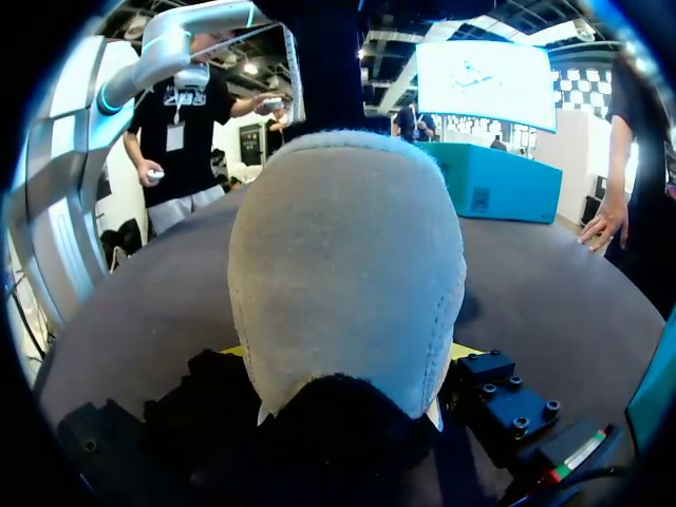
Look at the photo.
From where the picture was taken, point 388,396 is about 5 cm away.
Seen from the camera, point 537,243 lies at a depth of 28 cm.
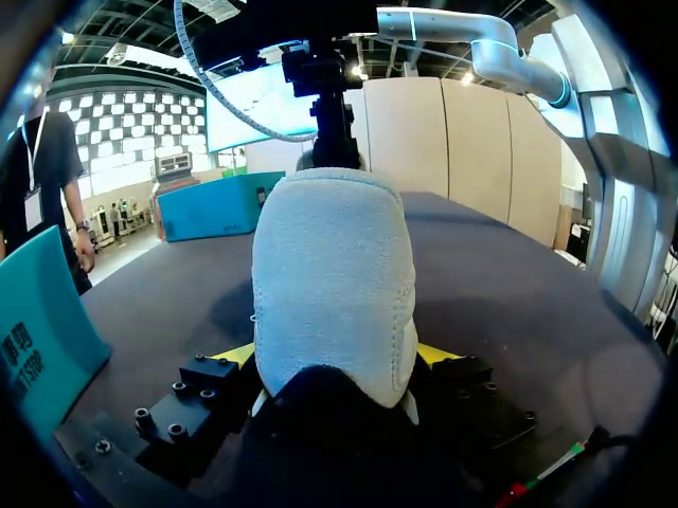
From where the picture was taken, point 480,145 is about 175 cm away.
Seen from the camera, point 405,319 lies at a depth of 9 cm.
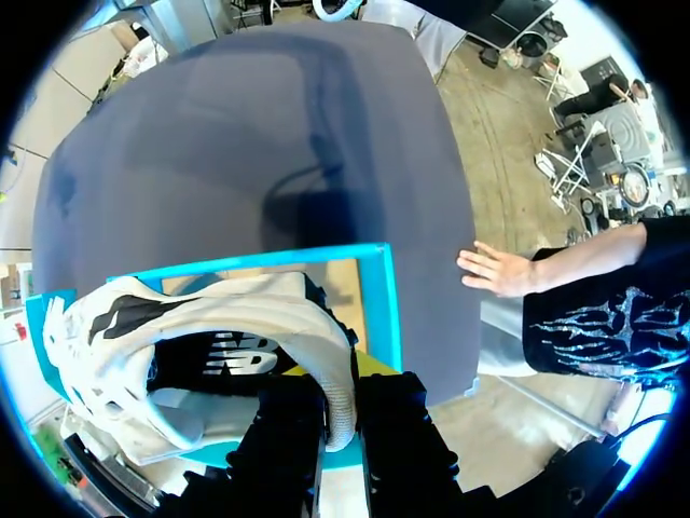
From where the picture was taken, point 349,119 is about 36 cm away.
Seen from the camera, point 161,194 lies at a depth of 32 cm.
